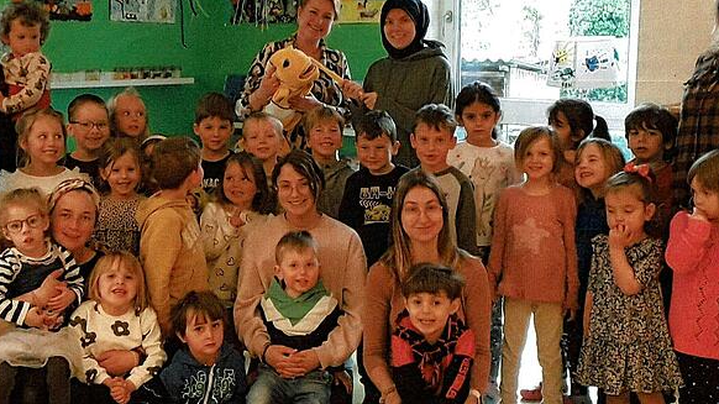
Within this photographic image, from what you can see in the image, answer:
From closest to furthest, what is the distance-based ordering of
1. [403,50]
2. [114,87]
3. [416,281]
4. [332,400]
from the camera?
[416,281] → [332,400] → [403,50] → [114,87]

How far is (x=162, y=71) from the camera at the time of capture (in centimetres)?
591

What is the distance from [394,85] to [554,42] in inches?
66.9

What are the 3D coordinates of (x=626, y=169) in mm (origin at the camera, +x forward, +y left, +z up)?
(3244, -856, 103)

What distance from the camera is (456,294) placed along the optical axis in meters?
2.70

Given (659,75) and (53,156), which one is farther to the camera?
(659,75)

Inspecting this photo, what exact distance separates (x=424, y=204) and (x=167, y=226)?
89cm

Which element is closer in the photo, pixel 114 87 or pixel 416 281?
pixel 416 281

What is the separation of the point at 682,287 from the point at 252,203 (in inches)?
56.4

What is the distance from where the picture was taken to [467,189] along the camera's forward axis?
11.2ft

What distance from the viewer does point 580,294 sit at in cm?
339

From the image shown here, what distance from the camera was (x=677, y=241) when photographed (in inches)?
115

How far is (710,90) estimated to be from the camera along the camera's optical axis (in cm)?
311

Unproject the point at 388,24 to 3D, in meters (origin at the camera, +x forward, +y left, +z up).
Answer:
(3.91, -0.11, 0.68)

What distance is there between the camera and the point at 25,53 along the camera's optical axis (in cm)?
383

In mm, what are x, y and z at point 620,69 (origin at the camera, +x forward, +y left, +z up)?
(5163, -1329, 672)

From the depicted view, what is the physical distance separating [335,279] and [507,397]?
760 mm

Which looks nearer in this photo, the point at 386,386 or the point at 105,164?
the point at 386,386

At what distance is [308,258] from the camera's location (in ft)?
10.1

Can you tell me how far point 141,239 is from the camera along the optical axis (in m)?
3.26

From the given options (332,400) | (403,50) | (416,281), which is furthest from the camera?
(403,50)

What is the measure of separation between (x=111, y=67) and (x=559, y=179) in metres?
3.01

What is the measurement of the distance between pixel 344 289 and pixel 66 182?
95cm
